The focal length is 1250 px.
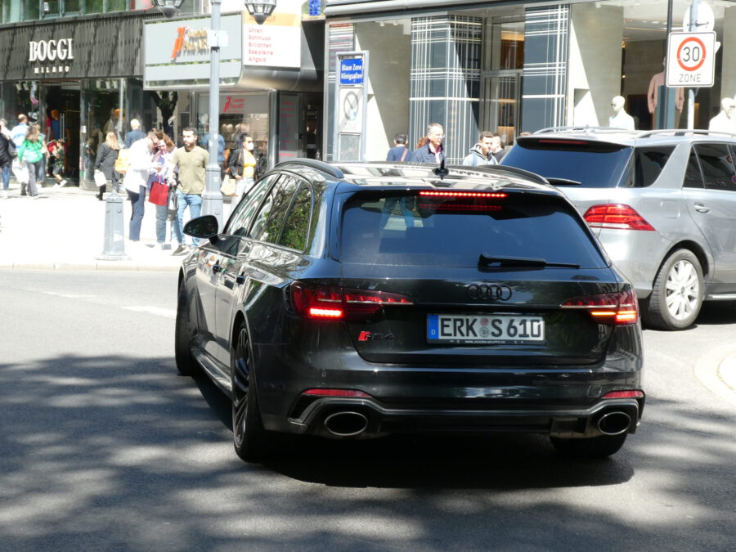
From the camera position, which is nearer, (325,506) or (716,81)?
(325,506)

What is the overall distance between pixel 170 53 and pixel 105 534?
28717mm

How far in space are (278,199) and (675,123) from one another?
646 inches

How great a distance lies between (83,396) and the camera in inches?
310

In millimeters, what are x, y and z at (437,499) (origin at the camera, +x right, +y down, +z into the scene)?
(310, 1002, 5621)

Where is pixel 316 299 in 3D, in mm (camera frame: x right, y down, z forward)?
(-228, 104, 5496)

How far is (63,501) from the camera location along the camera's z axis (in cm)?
544

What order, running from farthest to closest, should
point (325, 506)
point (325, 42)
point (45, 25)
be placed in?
point (45, 25)
point (325, 42)
point (325, 506)

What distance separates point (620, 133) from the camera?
38.3 feet

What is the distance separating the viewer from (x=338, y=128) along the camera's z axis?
18.6m

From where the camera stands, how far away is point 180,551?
4.75m

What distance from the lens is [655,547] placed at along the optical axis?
498 centimetres

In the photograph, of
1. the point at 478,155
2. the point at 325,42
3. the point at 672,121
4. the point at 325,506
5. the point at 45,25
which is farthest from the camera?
the point at 45,25

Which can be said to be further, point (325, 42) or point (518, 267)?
point (325, 42)

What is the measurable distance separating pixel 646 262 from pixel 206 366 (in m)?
5.12

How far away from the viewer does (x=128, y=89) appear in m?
35.9

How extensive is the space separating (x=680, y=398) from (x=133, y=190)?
1290cm

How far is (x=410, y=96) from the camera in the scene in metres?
26.3

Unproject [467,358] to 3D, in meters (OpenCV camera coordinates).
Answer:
(0.43, 0.36, 5.47)

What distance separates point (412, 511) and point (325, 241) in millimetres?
1265

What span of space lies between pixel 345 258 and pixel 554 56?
59.7ft

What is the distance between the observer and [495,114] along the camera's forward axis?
25906 mm

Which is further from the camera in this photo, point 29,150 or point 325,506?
point 29,150
